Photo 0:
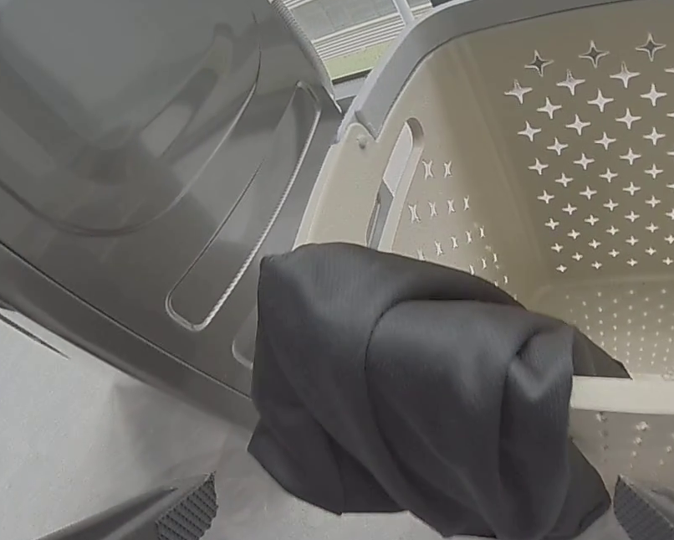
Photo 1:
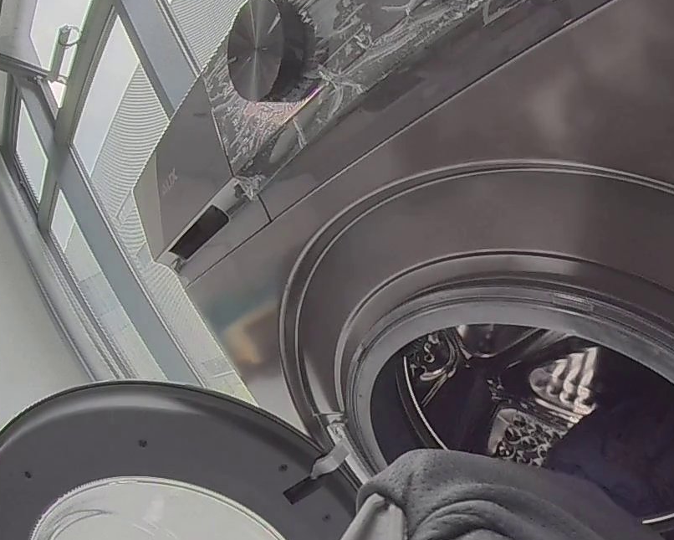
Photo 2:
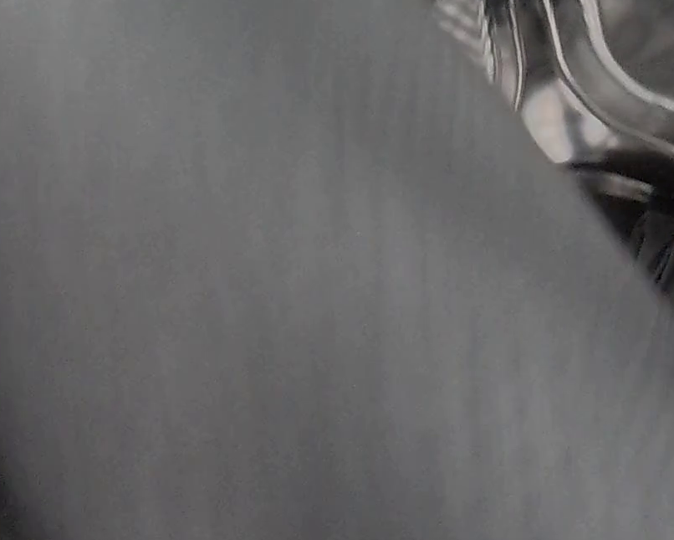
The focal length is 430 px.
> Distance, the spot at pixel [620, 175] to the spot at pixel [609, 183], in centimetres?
Around 1.2 cm, point to point.
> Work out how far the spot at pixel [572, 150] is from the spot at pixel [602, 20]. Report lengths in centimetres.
approx 12.3 cm
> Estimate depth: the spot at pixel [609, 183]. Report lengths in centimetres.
The camera is 33.9 cm from the spot at pixel [609, 183].
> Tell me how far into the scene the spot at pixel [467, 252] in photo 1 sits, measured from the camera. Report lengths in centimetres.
22.7 cm or so.
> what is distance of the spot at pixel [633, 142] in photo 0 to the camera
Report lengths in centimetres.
Maybe 29.0 cm.
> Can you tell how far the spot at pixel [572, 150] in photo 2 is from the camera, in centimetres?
I'd estimate 36.0 cm.
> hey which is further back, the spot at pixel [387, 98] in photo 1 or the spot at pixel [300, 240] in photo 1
The spot at pixel [300, 240] in photo 1.
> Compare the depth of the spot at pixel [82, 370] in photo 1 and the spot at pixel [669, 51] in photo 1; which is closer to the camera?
Closer: the spot at pixel [669, 51] in photo 1
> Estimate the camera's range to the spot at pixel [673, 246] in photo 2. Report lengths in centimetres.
Roughly 23.2 cm from the viewpoint.
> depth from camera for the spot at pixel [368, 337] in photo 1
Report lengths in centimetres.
Looks like 30.4 cm.
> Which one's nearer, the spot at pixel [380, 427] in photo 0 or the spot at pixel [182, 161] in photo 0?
The nearer one is the spot at pixel [380, 427] in photo 0.
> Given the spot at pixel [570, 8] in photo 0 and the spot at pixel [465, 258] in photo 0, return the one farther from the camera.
The more distant is the spot at pixel [465, 258] in photo 0.
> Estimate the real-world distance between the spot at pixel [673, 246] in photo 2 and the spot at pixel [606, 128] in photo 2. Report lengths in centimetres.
They're about 14.8 cm apart.
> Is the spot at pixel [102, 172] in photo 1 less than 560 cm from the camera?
Yes
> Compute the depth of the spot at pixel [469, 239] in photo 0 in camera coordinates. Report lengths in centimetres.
Maybe 35.6 cm.
